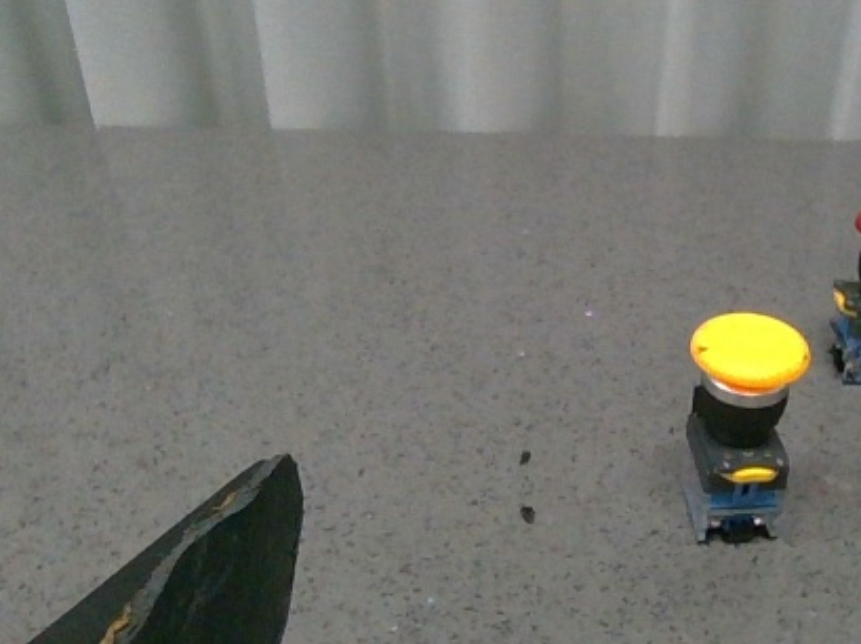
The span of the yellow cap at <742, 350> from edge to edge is 3.8cm.
